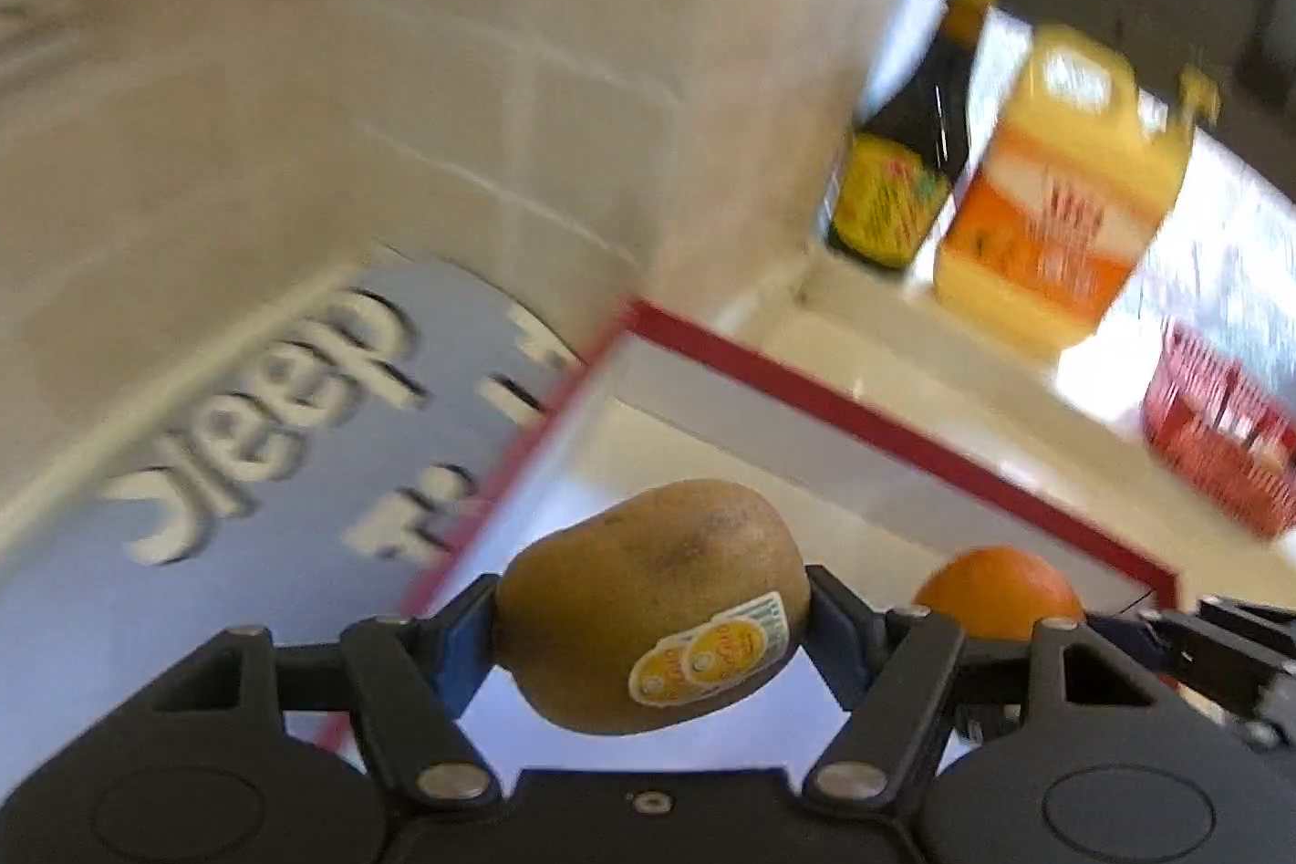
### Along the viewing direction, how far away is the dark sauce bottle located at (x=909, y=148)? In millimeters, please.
422 mm

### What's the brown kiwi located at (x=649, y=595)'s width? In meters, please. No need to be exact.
0.06 m

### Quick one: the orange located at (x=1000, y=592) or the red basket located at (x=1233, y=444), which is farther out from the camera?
the red basket

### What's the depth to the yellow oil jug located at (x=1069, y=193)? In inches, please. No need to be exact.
15 in

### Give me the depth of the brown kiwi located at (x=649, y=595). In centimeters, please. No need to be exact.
12 cm

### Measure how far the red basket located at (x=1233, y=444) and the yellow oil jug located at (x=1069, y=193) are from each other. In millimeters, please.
227 mm

